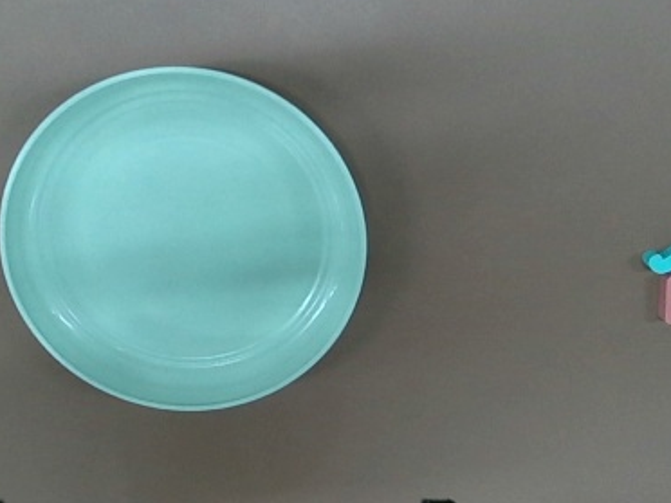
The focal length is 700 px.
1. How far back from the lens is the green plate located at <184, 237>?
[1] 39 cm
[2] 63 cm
[1]
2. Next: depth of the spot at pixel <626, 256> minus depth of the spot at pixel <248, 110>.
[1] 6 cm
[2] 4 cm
[1]
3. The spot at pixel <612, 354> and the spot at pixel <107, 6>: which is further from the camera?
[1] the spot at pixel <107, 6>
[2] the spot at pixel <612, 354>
[2]
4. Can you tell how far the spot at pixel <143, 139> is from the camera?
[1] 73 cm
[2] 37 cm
[2]
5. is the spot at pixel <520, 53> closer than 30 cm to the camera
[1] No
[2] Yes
[1]
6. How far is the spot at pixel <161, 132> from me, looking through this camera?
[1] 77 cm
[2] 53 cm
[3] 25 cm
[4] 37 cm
[4]
